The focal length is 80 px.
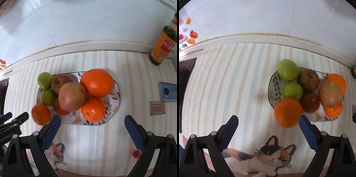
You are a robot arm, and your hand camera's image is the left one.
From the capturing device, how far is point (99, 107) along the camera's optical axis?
0.604 feet

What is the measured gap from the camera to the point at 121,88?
24.9cm

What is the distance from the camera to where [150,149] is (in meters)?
0.040

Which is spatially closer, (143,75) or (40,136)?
(40,136)

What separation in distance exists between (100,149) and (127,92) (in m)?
0.197

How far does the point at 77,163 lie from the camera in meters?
0.193

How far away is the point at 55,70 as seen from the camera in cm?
31.5

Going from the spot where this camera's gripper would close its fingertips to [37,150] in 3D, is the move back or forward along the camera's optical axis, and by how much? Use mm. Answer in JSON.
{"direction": "back", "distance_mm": 83}

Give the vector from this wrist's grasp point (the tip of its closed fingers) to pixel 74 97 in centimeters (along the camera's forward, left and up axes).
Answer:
(4.1, 3.4, 2.5)

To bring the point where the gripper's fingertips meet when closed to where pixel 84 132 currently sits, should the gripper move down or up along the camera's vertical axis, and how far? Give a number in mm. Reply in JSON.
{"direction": "down", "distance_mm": 88}

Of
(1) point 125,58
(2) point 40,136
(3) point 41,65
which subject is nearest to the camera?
(2) point 40,136

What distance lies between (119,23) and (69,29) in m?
0.161

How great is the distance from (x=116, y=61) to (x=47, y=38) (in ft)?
0.893

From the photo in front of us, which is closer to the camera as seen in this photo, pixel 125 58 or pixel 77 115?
pixel 77 115

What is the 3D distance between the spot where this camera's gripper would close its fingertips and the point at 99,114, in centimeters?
6.1

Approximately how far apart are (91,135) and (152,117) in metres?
0.202

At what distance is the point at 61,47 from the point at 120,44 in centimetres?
22.7

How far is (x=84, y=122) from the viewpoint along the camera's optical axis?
214 mm

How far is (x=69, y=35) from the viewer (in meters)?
0.253

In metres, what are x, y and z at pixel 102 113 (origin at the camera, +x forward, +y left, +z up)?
(0.185, -0.031, -0.058)

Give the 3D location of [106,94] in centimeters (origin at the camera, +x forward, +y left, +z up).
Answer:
(20.1, -4.4, -1.6)

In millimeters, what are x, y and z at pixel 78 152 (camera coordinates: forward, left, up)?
(207, 33, -198)

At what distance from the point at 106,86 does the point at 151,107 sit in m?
0.174

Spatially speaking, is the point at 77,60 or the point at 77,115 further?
the point at 77,60

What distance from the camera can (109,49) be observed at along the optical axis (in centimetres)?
29.7

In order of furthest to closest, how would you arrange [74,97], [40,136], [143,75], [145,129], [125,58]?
1. [125,58]
2. [143,75]
3. [145,129]
4. [74,97]
5. [40,136]

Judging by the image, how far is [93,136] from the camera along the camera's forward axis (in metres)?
0.218
